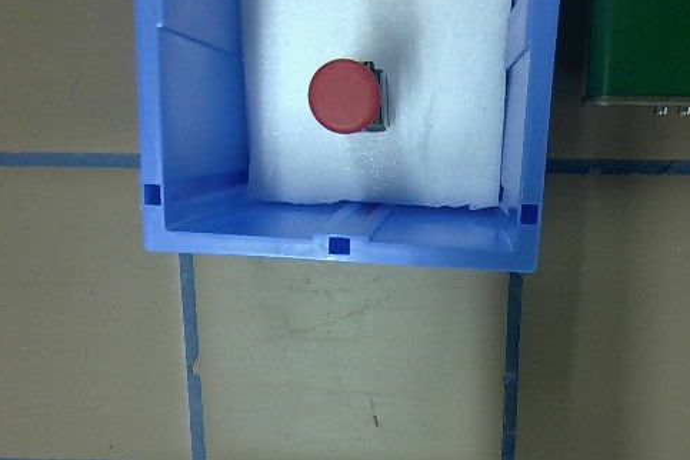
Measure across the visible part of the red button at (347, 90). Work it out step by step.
Real span ≈ 3.7 cm
Opposite edges: (347, 59), (347, 133)
Apparent span = 133 - 59 = 74 px
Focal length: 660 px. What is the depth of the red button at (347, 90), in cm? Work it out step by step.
Depth = focal length · real span / apparent span = 660 · 3.7 / 74 = 33.0 cm
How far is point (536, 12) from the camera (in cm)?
30.8
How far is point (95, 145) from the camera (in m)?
0.46
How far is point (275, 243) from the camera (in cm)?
33.5
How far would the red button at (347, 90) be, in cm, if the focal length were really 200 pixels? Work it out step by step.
Depth = focal length · real span / apparent span = 200 · 3.7 / 74 = 10.0 cm
